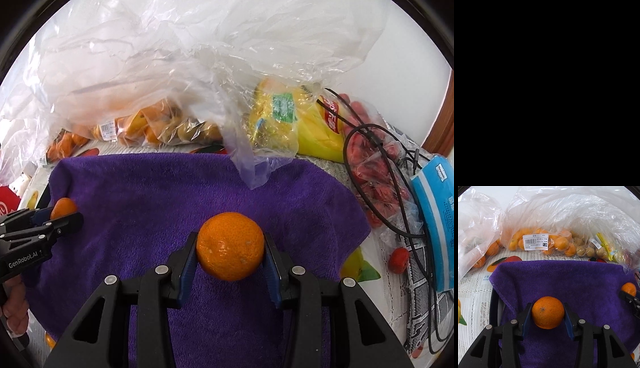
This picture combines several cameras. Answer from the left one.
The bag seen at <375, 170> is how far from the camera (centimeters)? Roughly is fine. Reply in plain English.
From where the picture was taken, the bag seen at <375, 170> is about 13 centimeters away.
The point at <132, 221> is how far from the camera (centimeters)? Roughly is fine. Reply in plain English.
From where the picture was taken, the point at <132, 221> is about 15 centimeters away.
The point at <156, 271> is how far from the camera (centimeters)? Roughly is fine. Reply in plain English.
From where the picture was taken, the point at <156, 271> is about 7 centimeters away.
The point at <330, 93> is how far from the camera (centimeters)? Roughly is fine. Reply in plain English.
From where the picture was taken, the point at <330, 93> is about 20 centimeters away.
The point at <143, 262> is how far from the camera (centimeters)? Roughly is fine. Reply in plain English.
From where the picture was taken, the point at <143, 262> is about 12 centimeters away.
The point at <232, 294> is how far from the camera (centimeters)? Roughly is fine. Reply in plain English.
From where the picture was taken, the point at <232, 294> is about 11 centimeters away.
